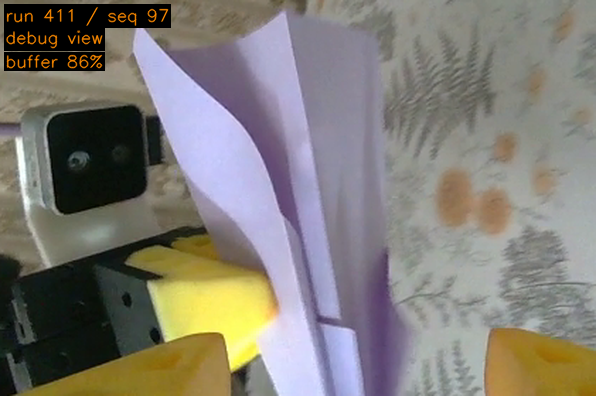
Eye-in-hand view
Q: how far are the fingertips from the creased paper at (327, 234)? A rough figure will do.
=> 7 cm
